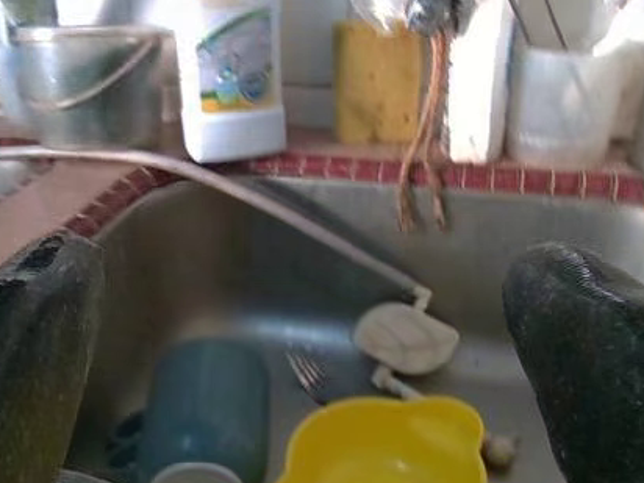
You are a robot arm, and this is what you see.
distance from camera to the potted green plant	not in view
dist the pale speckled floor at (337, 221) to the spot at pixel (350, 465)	not in view
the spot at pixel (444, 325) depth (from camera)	490 mm
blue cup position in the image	(205, 425)
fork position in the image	(307, 369)
